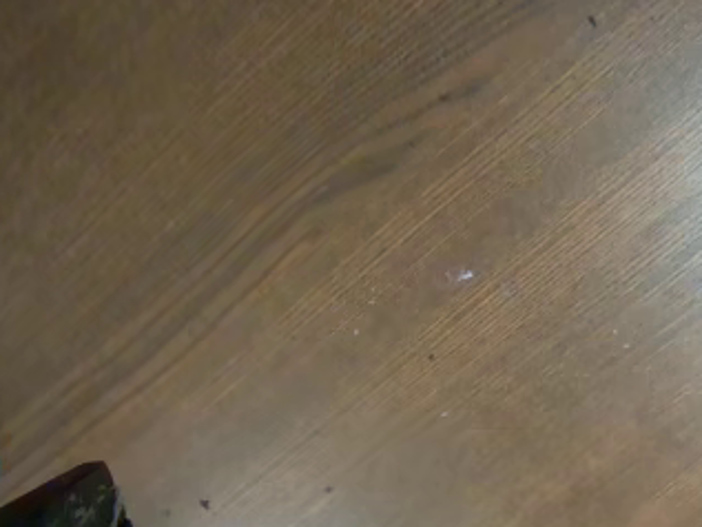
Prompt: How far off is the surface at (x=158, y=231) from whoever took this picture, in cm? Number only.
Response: 33.3

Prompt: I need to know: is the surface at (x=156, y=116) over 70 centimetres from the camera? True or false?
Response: false

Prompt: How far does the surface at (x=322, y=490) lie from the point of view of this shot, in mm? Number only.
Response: 371

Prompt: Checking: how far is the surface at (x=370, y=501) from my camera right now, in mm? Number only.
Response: 371

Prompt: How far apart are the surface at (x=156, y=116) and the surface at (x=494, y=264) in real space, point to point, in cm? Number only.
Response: 15.9

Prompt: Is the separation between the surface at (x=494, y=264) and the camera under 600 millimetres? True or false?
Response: true

